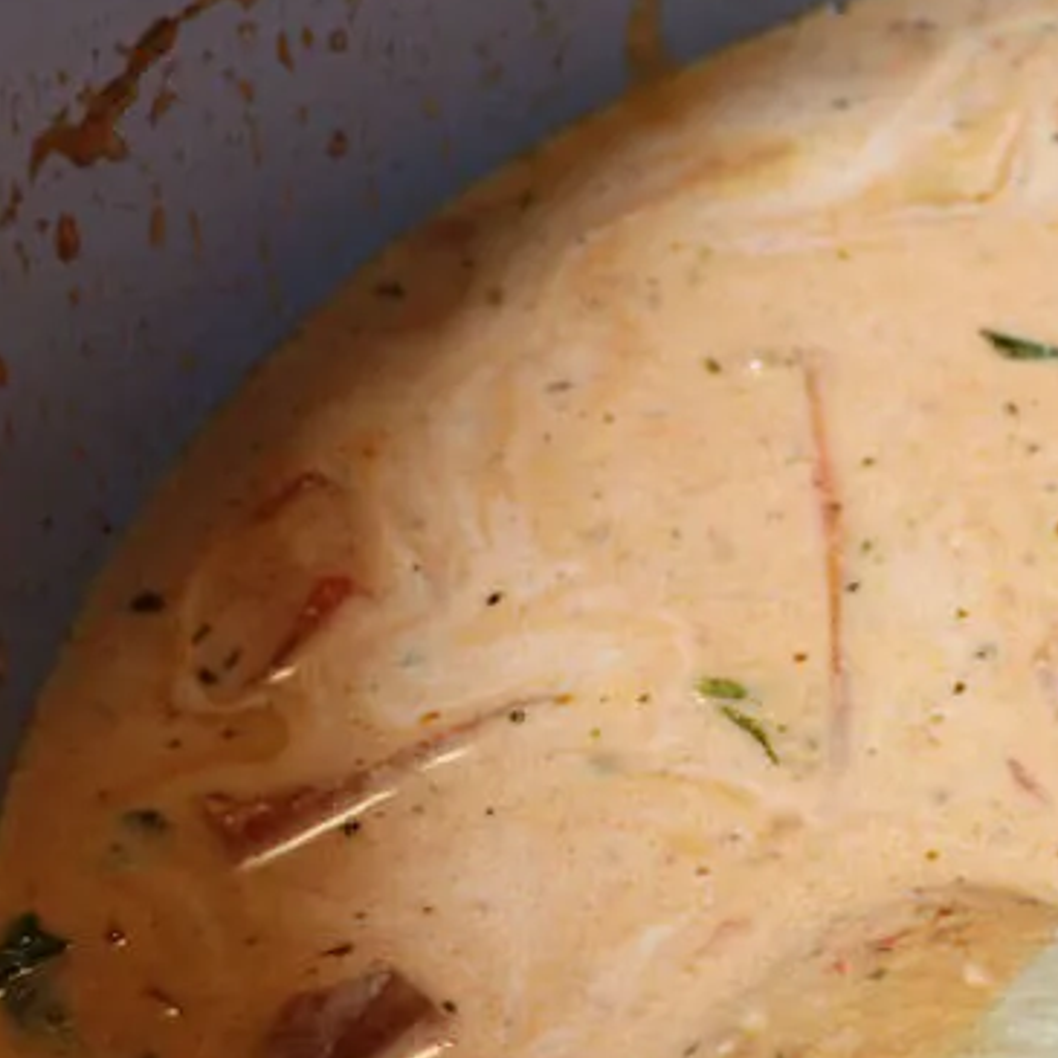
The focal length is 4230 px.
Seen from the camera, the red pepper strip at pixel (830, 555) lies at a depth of 35.2 centimetres.
